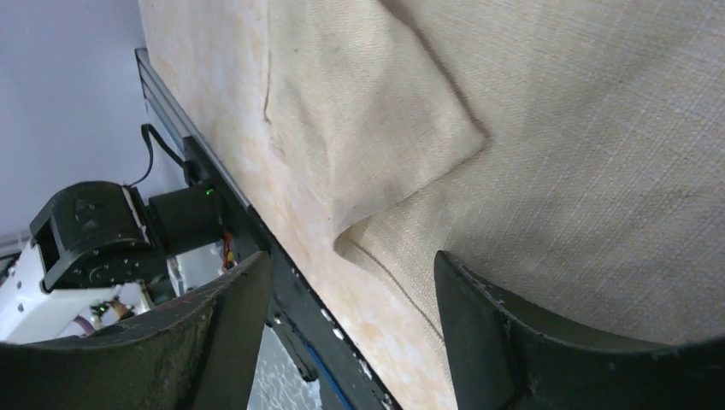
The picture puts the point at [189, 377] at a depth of 7.6 cm.
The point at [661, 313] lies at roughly 9.6 cm from the camera.
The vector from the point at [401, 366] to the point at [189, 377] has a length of 16.0 cm.
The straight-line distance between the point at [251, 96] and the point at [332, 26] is 11.5 cm.
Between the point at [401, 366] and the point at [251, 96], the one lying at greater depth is the point at [251, 96].
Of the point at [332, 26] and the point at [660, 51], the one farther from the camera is the point at [332, 26].
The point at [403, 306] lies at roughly 19.3 cm from the camera.
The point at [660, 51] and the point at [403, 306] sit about 14.8 cm from each other.
